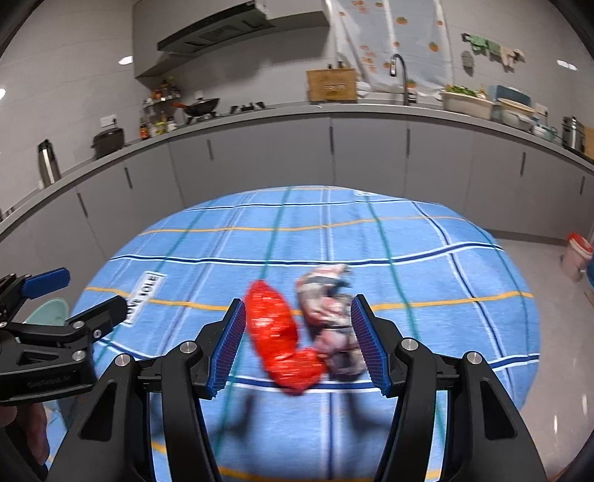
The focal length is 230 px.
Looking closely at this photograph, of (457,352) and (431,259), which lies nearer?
(457,352)

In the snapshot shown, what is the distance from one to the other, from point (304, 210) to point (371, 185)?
1027 millimetres

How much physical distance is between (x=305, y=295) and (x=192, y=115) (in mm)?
1875

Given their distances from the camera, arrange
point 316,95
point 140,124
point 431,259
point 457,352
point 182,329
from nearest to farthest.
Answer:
point 457,352 → point 182,329 → point 431,259 → point 316,95 → point 140,124

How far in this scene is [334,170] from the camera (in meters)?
1.31

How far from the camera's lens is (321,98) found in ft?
4.85

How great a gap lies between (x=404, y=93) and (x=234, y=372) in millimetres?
1808

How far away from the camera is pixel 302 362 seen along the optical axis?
145 millimetres

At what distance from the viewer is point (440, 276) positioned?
0.22 metres

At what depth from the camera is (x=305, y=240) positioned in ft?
1.06

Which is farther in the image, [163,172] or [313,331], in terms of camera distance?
[163,172]

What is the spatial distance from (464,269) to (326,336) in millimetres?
190

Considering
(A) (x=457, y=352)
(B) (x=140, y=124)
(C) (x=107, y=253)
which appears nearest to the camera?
(A) (x=457, y=352)

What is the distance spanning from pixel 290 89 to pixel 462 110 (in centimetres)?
126.1

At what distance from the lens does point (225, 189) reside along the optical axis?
5.227 ft

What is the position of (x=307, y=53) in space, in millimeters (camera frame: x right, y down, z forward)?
(82, -1440, 1376)

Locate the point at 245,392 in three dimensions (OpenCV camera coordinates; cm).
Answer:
(-3.9, 11.7, 15.0)

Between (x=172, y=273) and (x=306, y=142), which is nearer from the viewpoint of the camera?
(x=172, y=273)

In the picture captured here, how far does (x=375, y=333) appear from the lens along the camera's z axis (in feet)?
0.28

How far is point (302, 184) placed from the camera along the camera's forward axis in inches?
55.81

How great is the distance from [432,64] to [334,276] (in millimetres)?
1975

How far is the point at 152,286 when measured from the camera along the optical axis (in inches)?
10.29

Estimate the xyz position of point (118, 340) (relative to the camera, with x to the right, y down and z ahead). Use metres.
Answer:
(-0.193, 0.108, 0.183)
